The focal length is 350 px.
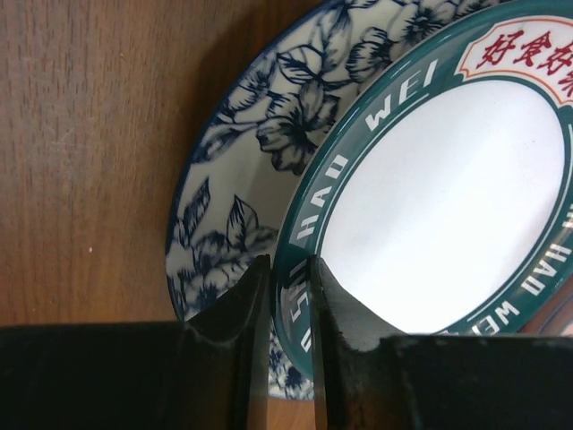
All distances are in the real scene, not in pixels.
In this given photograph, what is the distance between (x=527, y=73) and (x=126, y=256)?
0.19 meters

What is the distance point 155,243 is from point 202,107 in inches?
2.48

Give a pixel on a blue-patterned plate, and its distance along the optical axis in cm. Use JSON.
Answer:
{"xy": [260, 116], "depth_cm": 12.1}

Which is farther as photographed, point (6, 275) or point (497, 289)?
point (497, 289)

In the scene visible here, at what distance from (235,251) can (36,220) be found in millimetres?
78

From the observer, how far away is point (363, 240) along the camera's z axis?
6.12 inches

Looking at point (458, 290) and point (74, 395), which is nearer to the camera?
point (74, 395)

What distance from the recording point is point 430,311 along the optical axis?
199 mm

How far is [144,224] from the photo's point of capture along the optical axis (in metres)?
0.15

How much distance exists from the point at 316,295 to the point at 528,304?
0.19 meters

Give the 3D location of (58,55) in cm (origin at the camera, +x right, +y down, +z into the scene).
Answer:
(-7.6, -5.4, 11.3)

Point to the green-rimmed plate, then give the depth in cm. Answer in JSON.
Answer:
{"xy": [430, 206], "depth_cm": 16.4}

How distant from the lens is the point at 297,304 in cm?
13.9

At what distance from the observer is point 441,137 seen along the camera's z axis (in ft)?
0.48

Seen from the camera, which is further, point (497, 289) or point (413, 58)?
point (497, 289)

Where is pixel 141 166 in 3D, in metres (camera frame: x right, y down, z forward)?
(-0.060, -0.021, 0.138)

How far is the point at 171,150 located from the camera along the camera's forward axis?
0.14 metres

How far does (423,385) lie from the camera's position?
0.03 meters

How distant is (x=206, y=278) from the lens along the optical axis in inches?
5.56
